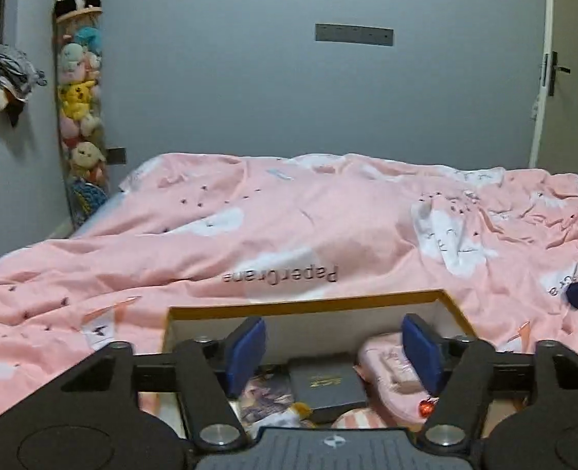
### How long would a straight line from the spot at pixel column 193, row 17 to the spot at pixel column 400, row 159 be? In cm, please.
140.2 cm

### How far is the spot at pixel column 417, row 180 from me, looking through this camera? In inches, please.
38.5 in

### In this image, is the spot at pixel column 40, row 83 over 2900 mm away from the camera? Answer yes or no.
no

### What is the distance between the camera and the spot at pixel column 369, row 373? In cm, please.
38.0 cm

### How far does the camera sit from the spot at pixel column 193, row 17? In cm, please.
175.3 cm

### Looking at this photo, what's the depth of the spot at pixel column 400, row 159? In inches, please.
82.4 in

